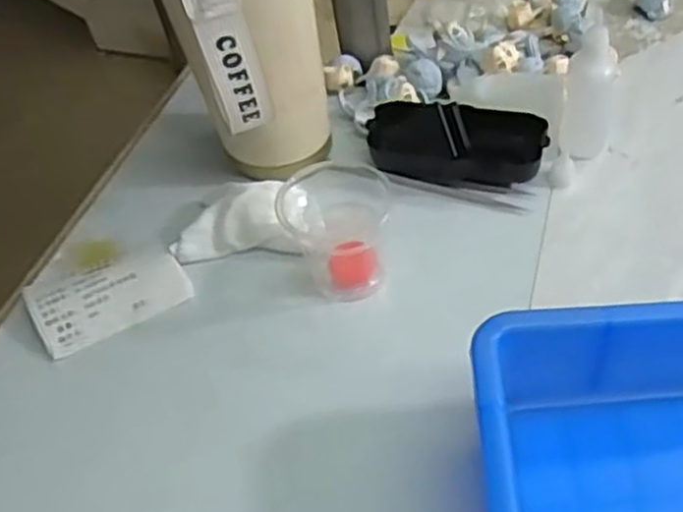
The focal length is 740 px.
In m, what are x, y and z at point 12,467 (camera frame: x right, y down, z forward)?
(-0.148, 0.101, 0.381)

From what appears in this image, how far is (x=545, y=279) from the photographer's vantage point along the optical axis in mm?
406

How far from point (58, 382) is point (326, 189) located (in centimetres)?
17.5

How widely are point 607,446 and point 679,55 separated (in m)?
0.353

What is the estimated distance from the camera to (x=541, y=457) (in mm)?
329

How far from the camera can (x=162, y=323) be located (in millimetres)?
427

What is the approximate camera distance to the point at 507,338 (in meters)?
0.313

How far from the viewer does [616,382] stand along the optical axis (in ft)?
1.097

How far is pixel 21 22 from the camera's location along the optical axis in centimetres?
248.1

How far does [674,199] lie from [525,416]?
19.6 cm

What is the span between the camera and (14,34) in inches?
97.95

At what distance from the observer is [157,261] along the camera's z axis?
44.8 centimetres

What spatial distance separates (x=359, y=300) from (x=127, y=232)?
148 millimetres

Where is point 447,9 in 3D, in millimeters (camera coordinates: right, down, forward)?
(94, -206, 633)

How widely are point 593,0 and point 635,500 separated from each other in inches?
17.18

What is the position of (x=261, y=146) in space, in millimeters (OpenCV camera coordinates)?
(-42, -64, 475)

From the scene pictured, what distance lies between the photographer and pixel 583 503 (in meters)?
0.310
